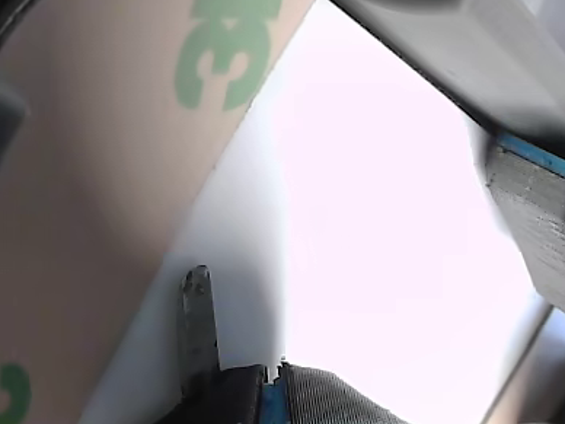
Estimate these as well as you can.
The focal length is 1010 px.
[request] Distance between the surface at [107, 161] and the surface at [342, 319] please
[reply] Around 5.3 cm
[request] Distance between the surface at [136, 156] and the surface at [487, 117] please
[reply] Around 6.0 cm
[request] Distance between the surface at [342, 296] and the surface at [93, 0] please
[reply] Around 6.3 cm
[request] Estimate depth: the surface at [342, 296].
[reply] Around 13.5 cm
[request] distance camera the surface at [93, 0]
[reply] Around 8.6 cm
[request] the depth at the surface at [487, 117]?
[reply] Around 13.9 cm
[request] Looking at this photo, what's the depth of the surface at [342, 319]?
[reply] Around 13.8 cm
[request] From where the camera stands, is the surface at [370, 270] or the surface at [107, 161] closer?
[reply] The surface at [107, 161]
